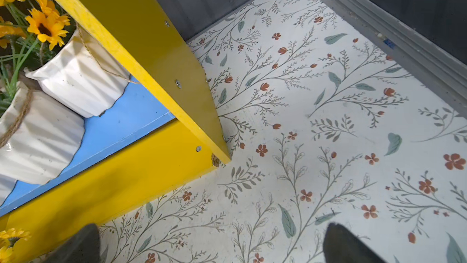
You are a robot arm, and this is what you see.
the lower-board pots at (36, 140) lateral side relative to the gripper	left
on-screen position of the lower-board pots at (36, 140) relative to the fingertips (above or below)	above
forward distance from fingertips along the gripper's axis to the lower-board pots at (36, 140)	13.7 cm
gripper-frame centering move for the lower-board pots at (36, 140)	left by 18.9 cm, down by 5.0 cm
